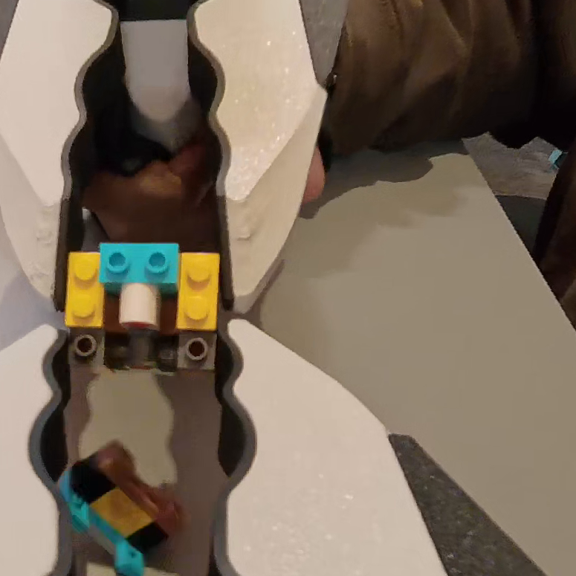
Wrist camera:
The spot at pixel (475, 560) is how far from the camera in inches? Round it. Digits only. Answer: 3
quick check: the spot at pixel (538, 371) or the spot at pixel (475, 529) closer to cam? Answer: spot at pixel (475, 529)
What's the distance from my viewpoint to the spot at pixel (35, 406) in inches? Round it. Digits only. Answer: 4
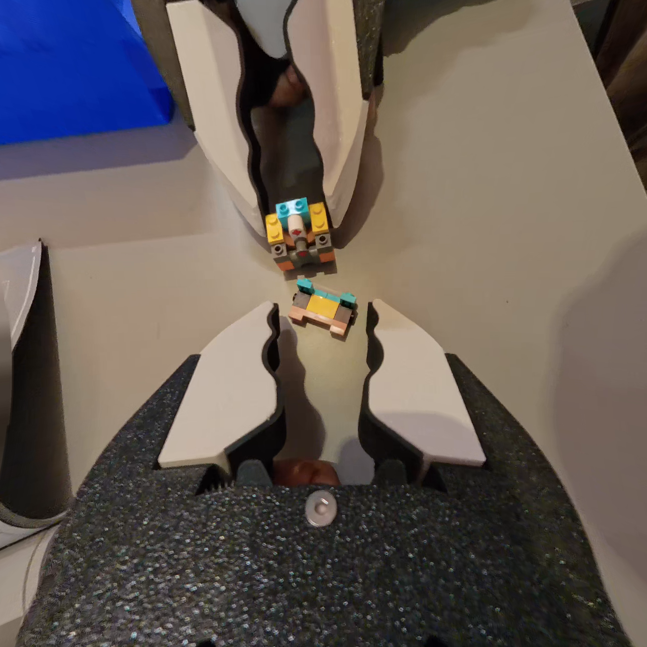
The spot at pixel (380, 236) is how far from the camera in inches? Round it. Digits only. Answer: 7
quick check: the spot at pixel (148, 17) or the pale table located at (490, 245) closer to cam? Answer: spot at pixel (148, 17)
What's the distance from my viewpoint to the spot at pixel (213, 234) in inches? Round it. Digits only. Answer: 7
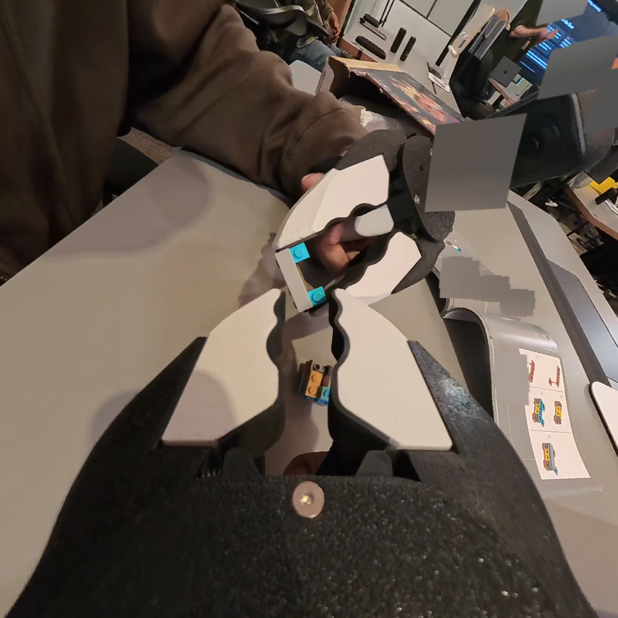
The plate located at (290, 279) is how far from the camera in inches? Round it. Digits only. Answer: 5
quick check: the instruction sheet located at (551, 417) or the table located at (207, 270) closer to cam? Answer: table
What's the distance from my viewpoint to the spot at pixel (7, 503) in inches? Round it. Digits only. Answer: 5
